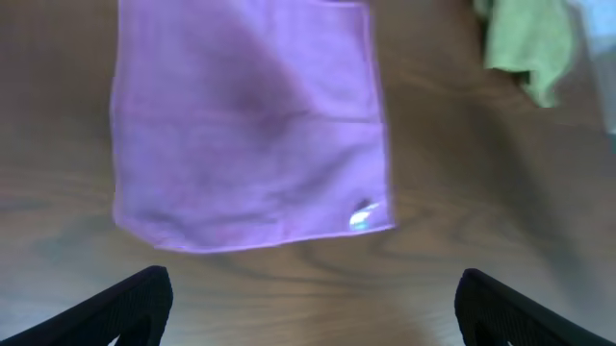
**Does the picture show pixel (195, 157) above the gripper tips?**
Yes.

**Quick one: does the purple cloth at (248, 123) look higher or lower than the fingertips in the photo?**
Higher.

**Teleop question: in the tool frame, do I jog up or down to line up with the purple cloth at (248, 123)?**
Down.

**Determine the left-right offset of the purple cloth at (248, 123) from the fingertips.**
0.065 m to the left.

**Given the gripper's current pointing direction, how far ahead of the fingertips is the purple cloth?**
0.249 m.

